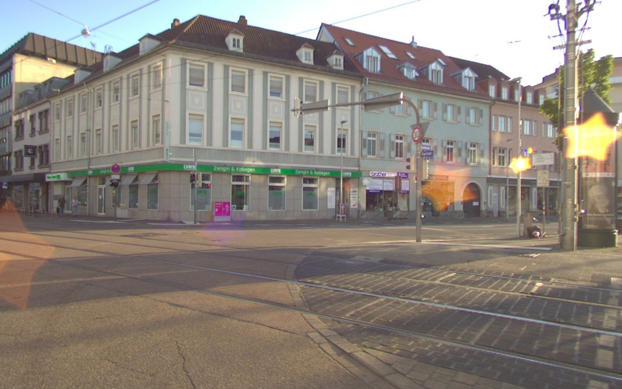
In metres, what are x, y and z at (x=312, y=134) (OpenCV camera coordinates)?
(0.06, -4.53, 31.39)

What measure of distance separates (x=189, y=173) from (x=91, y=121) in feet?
42.5

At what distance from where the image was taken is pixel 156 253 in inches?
399

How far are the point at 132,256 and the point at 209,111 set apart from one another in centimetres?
1887

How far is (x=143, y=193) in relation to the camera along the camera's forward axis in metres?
27.5

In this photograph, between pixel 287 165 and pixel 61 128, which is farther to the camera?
pixel 61 128

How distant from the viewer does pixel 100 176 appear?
32.0 meters

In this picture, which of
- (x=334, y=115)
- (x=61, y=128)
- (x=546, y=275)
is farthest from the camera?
(x=61, y=128)

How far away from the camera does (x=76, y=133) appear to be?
3468 cm

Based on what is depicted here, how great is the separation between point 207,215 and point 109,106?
41.7ft

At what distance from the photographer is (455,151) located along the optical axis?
1512 inches

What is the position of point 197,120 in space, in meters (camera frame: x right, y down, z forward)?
(-7.71, -4.84, 26.93)

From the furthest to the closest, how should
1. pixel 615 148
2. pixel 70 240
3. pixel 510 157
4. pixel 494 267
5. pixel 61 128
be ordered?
pixel 510 157 > pixel 61 128 > pixel 615 148 > pixel 70 240 > pixel 494 267

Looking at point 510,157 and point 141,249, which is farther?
point 510,157

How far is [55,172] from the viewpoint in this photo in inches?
1471

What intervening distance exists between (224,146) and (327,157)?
8.19 metres

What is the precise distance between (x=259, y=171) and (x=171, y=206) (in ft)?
21.1

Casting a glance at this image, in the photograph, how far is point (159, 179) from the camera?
26.5 meters

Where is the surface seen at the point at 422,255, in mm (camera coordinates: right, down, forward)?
(2902, 1544, 10841)

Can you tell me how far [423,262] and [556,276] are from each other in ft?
8.41

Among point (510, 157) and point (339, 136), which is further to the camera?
point (510, 157)

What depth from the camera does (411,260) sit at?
32.6 feet

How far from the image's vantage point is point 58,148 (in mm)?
37852
